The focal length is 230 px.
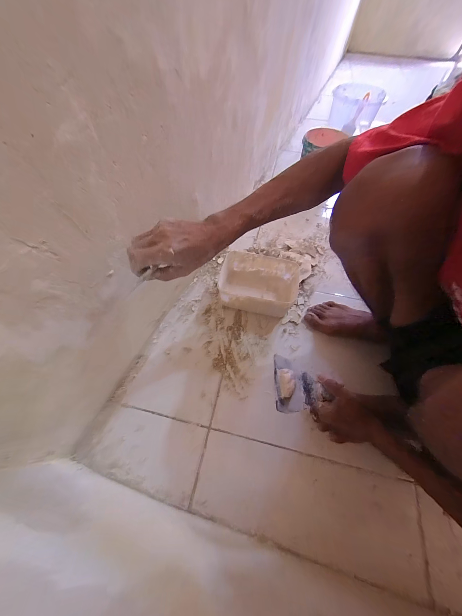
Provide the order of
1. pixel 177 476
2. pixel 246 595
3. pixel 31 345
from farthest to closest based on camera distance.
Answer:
1. pixel 177 476
2. pixel 31 345
3. pixel 246 595

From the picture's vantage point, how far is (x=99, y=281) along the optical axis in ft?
1.122

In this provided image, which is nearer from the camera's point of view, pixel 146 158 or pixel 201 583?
pixel 201 583

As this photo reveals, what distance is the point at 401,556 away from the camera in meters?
0.382

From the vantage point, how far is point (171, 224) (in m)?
0.306

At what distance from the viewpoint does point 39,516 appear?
0.758 feet

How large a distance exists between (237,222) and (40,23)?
0.794ft

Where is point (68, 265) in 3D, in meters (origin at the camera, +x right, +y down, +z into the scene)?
(-0.206, -0.054, 0.287)

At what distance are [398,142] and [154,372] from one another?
21.69 inches

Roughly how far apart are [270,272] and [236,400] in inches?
13.73

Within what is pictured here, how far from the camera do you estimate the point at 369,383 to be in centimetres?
49.7

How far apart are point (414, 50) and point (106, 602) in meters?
3.077

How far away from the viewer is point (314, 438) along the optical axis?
1.541 ft

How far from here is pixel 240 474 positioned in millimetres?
429

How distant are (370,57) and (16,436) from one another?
3.049 m

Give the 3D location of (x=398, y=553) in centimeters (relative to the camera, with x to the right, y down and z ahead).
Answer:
(28.2, 41.3, 38.3)

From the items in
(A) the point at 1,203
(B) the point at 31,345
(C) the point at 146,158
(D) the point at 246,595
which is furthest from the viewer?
(C) the point at 146,158

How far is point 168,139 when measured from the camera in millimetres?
359

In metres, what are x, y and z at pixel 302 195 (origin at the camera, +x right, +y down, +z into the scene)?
(0.106, -0.168, 0.334)

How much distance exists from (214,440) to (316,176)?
50.2 centimetres

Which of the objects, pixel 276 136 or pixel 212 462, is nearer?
pixel 212 462

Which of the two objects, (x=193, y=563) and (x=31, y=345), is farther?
(x=31, y=345)

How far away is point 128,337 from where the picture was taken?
0.549 m
